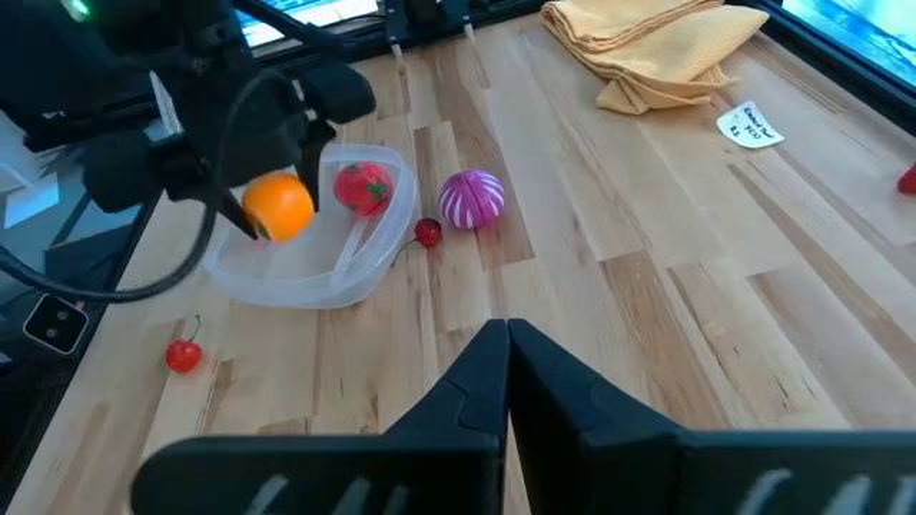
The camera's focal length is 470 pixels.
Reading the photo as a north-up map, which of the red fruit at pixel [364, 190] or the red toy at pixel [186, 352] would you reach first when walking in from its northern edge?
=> the red fruit
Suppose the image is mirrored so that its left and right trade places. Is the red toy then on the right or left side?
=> right
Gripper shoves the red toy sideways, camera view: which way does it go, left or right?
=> left
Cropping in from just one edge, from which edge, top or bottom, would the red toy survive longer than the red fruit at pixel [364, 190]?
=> top
